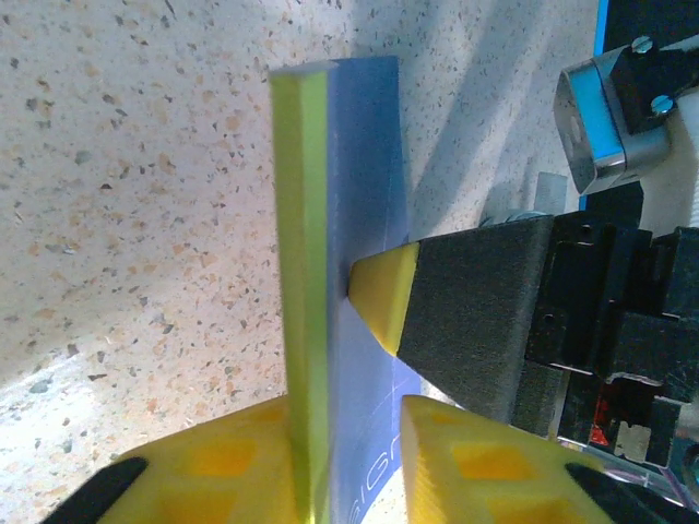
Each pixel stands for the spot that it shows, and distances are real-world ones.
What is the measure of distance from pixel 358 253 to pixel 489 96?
0.475ft

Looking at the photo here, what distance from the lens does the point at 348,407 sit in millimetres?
177

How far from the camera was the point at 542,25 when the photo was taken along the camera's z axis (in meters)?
0.290

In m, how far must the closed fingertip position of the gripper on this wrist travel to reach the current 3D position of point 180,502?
0.042

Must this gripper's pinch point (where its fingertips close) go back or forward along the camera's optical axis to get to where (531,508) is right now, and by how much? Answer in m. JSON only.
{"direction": "back", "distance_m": 0.035}

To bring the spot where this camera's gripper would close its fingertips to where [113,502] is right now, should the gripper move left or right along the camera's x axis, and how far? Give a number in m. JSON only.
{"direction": "left", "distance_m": 0.032}

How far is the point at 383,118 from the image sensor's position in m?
0.175

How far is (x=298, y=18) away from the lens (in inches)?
5.29

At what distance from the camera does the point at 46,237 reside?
3.68 inches

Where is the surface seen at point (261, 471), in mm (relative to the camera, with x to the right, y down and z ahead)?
(-13, 30, 61)

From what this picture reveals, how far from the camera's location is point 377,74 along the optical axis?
166 mm

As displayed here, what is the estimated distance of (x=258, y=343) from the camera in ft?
0.481

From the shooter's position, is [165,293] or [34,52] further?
[165,293]

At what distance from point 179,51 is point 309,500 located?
0.108 m

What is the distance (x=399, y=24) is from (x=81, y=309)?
15.5cm

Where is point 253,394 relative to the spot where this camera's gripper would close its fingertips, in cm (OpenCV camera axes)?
(-3.5, 1.3, 5.7)

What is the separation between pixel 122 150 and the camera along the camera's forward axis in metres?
0.102

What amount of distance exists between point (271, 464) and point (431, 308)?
0.236ft

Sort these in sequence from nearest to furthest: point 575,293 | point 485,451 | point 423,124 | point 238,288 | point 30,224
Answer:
point 485,451
point 30,224
point 575,293
point 238,288
point 423,124

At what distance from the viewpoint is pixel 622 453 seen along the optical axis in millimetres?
110

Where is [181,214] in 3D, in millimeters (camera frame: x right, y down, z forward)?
(-46, -13, 117)

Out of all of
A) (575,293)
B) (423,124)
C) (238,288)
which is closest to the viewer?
(575,293)

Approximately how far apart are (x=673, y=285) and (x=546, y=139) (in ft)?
0.893

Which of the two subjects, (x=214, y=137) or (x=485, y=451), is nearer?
(x=485, y=451)

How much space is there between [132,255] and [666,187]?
16.1 centimetres

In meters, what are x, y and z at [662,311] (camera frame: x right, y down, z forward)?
(0.076, 0.012, 0.102)

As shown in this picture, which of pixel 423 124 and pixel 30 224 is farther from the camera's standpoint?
pixel 423 124
